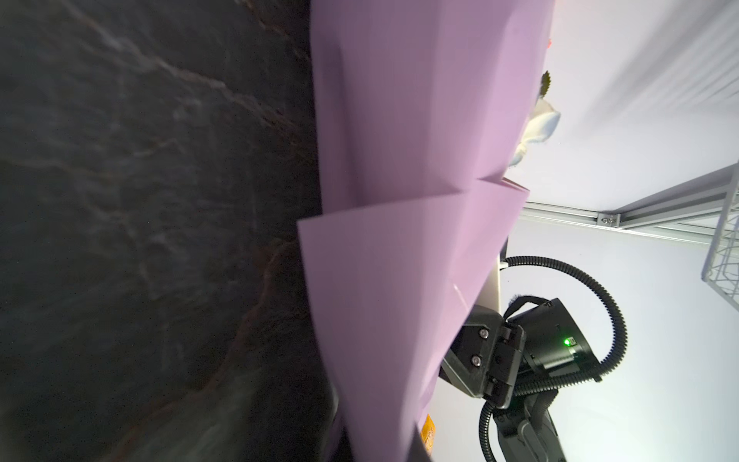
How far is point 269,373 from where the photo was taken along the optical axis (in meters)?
0.097

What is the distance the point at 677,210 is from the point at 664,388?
1.337ft

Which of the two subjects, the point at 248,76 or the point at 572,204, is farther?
the point at 572,204

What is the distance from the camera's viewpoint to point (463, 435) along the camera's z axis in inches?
26.52

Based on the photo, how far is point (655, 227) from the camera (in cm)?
57.0

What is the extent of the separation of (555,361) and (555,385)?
2.5cm

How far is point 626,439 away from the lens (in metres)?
0.595

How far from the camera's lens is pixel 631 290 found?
1.987ft

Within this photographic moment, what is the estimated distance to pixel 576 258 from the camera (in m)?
0.643

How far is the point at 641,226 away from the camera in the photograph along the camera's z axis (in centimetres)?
56.2

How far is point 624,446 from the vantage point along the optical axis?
596 millimetres

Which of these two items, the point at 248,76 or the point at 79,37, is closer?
the point at 79,37

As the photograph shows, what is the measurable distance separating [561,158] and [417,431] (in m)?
0.462

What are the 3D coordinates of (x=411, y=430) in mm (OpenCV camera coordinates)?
(9, 44, 60)

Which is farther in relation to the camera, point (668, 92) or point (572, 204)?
point (572, 204)

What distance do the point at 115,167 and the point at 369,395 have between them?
6.6 centimetres

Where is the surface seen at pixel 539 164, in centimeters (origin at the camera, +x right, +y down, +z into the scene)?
(27.9, -9.9, 43.8)

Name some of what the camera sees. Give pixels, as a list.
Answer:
- paper [399,280]
